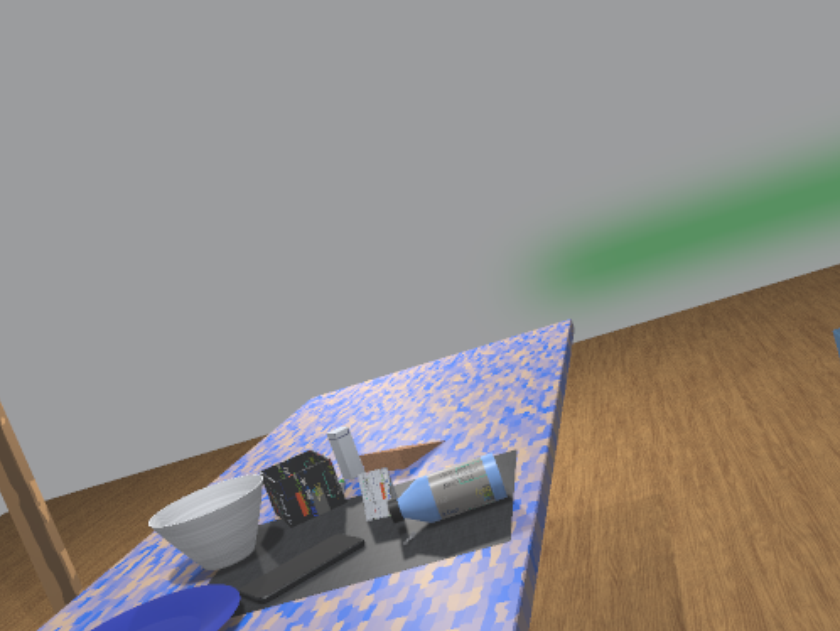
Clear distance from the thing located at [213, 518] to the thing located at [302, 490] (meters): 0.020
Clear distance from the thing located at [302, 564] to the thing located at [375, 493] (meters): 0.050
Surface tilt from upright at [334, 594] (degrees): 90
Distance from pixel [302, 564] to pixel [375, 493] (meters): 0.151
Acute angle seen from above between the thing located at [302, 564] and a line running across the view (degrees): 36
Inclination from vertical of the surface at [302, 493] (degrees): 0
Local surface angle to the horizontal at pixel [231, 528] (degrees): 62
